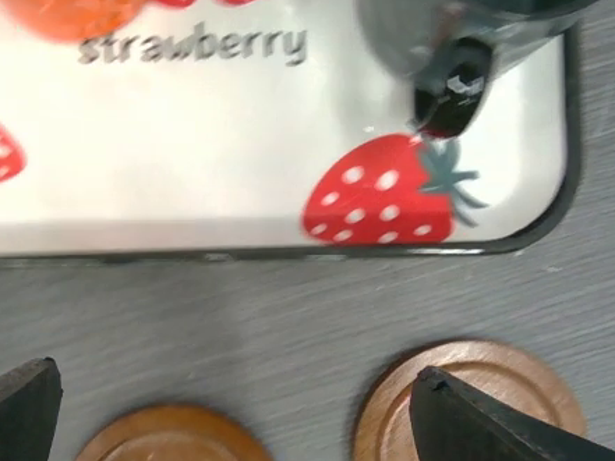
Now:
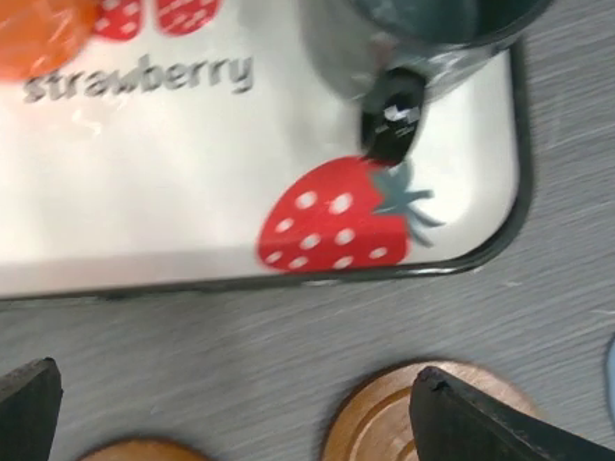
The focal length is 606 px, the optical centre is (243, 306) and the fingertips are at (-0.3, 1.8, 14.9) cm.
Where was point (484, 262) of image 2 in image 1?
[527, 245]
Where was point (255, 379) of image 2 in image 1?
[292, 351]
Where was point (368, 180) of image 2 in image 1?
[416, 158]
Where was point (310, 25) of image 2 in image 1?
out of view
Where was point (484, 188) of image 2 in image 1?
[532, 171]
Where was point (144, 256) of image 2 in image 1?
[189, 222]
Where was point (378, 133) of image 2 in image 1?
[440, 104]
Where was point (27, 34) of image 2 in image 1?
out of view
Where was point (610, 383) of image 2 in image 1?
out of view
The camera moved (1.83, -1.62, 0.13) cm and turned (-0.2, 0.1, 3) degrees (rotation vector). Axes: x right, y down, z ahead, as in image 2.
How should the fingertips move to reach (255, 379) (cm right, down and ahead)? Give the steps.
Same point in image 1: (292, 351)
Lens distortion: small
Corrected for the turn = (292, 351) rotated by (0.2, -0.1, -3) degrees = (293, 346)
Parallax in x = 293 − 255 = 38 px
Pixels from centre = 293 − 243 = 50 px
Depth = (focal length × move right − pixels from centre × move ahead) ÷ parallax = (606 × 1.83 − 50 × 0.13) ÷ 38 = (1108.98 − 6.5) ÷ 38 = 1102.48 ÷ 38 = 29.0 cm
Right of the camera = (x − centre x) × depth ÷ focal length = (255 − 243) × 29.0 ÷ 606 = 0.6 cm
Down from the camera = (y − centre y) × depth ÷ focal length = (379 − 306) × 29.0 ÷ 606 = 3.5 cm
From the fingertips = (right, down, depth) − fingertips = (0.6, 3.5, 29.0) − (-0.3, 1.8, 14.9) = (0.9, 1.7, 14.1) cm
Would the fingertips close on that exact spot? no
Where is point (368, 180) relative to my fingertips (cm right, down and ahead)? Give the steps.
Same point in image 1: (416, 158)
Lens distortion: small
Corrected for the turn = (416, 158) rotated by (0.2, -0.1, -3) degrees = (407, 147)
Parallax in x = 407 − 368 = 39 px
Pixels from centre = 407 − 243 = 164 px
Depth = (focal length × move right − pixels from centre × move ahead) ÷ parallax = (606 × 1.83 − 164 × 0.13) ÷ 39 = (1108.98 − 21.32) ÷ 39 = 1087.66 ÷ 39 = 27.9 cm
Right of the camera = (x − centre x) × depth ÷ focal length = (368 − 243) × 27.9 ÷ 606 = 5.8 cm
Down from the camera = (y − centre y) × depth ÷ focal length = (180 − 306) × 27.9 ÷ 606 = -5.8 cm
From the fingertips = (right, down, depth) − fingertips = (5.8, -5.8, 27.9) − (-0.3, 1.8, 14.9) = (6.1, -7.6, 13.0) cm
Would the fingertips close on that exact spot? no
